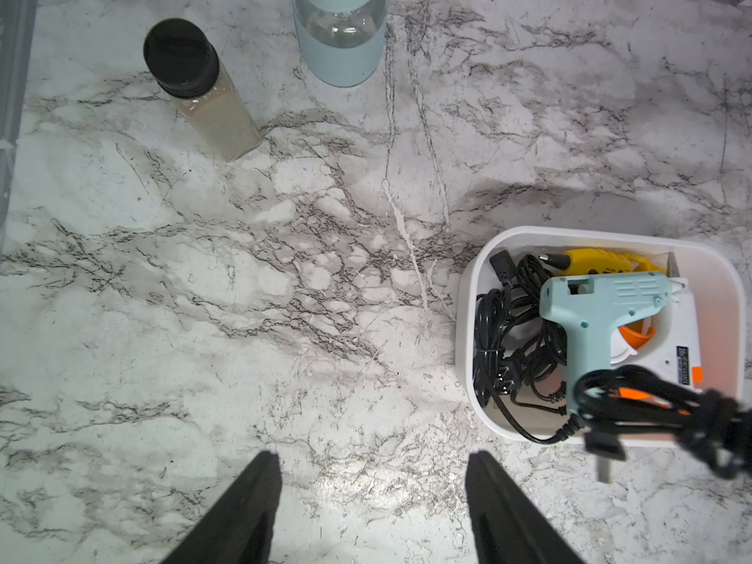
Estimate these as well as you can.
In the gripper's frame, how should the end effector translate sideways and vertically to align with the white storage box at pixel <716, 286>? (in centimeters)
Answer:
30.7 right, 3.6 down
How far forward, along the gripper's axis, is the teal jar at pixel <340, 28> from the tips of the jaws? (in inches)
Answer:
9.7
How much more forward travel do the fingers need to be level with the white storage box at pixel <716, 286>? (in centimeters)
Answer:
18.5
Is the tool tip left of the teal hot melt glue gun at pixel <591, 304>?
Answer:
yes
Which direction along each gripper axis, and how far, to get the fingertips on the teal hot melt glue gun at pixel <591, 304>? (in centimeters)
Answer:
17.6 right, 3.5 down, 15.3 forward
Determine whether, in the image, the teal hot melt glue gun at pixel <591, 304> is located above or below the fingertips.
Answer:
above
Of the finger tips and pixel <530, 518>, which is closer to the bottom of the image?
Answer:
pixel <530, 518>
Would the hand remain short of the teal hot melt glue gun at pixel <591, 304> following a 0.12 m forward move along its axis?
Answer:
yes
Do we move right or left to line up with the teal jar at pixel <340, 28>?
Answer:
left
